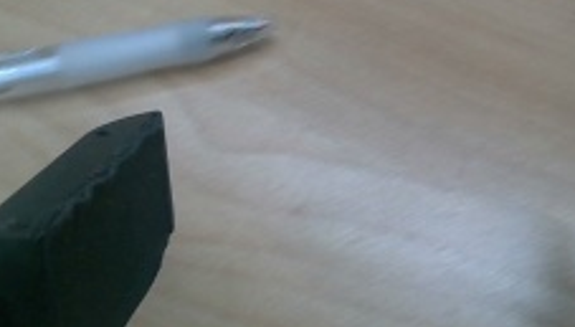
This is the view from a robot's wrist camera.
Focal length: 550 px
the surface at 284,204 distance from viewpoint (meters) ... 0.131
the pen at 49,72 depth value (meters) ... 0.146
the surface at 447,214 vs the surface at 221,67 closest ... surface at 447,214
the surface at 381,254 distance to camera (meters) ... 0.122
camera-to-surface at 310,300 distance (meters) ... 0.121
